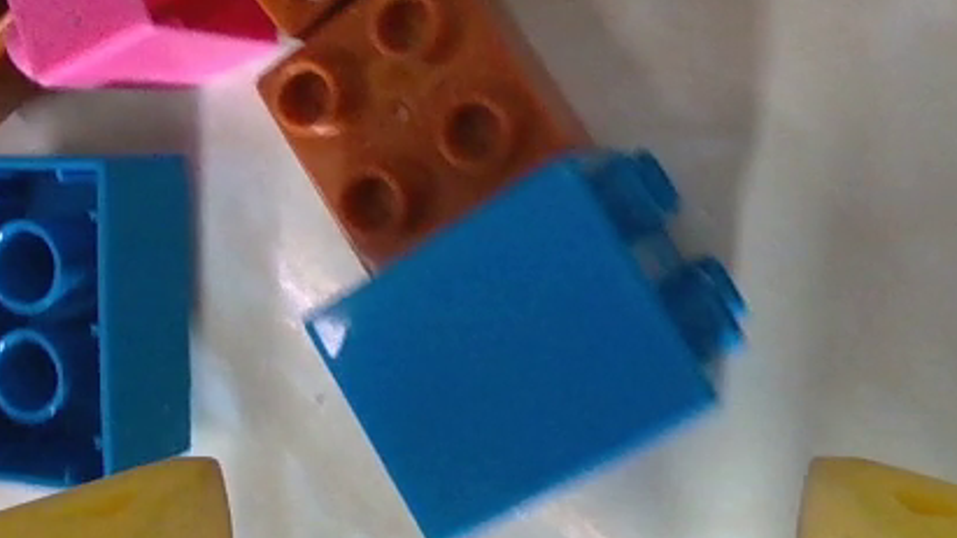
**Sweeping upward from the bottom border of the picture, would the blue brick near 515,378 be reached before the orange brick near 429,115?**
Yes.

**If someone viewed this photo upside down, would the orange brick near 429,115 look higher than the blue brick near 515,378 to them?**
No.

